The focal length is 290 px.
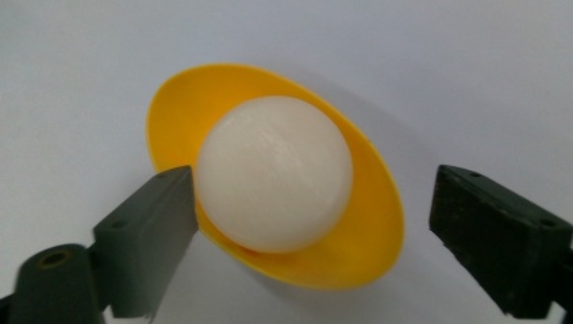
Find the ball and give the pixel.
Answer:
(273, 173)

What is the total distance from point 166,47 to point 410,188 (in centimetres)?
19.3

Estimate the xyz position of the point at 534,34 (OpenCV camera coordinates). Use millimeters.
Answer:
(157, -81, 185)

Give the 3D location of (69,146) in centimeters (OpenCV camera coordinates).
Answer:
(-15.3, -1.1, 20.5)

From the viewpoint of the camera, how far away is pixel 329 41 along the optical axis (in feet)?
0.66

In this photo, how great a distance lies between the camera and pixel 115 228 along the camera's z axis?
0.207 ft

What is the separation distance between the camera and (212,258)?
173mm

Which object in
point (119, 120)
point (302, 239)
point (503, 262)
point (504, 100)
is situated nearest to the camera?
point (503, 262)

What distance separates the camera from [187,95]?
14.8 centimetres

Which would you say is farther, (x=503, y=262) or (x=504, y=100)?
(x=504, y=100)

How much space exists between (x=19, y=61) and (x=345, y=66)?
251 mm

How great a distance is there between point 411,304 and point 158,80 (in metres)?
0.21

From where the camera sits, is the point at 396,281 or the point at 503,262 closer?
the point at 503,262

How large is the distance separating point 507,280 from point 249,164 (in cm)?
8.9

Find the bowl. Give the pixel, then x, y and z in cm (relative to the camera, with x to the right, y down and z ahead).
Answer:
(368, 226), at (3.5, 2.8, 12.5)

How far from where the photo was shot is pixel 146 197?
7.5cm

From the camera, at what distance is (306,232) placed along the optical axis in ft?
0.39

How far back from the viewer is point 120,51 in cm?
21.9

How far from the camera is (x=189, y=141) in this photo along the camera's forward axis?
158 mm
